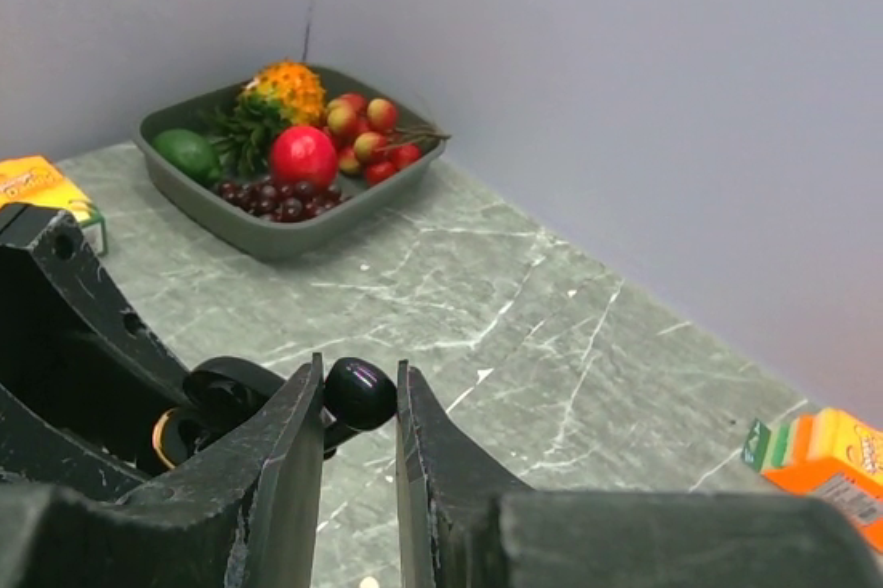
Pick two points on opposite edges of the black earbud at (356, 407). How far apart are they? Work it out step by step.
Actual size ≈ 1.3 cm
Edges: (326, 407), (396, 407)
Apparent size = 396 − 326 = 70 px
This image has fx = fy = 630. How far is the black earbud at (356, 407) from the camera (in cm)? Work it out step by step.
Distance from the camera = focal length × actual size ÷ apparent size = 630 × 1.3 ÷ 70 = 11.7 cm
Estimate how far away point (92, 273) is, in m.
0.188
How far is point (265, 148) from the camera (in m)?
0.743
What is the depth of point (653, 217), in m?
0.743
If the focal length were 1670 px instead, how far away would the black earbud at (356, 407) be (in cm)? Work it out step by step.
Distance from the camera = focal length × actual size ÷ apparent size = 1670 × 1.3 ÷ 70 = 31.0 cm
